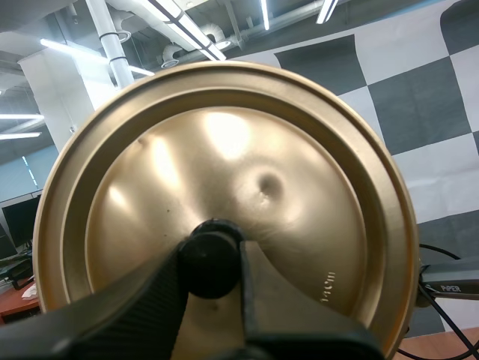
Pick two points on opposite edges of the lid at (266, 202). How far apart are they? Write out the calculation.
Real span ≈ 18.1 cm
Edge pixels: (52, 174), (415, 222)
Apparent span = √((415 - 52)² + (222 - 174)²) = 366 px
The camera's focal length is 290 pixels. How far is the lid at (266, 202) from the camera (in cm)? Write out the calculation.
Distance from the camera = focal length · real span / apparent span = 290 · 18.1 / 366 = 14.3 cm
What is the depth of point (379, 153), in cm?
14.0
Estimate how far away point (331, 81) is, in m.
0.62
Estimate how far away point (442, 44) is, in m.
0.55
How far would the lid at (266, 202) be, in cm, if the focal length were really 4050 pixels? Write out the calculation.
Distance from the camera = focal length · real span / apparent span = 4050 · 18.1 / 366 = 200.3 cm
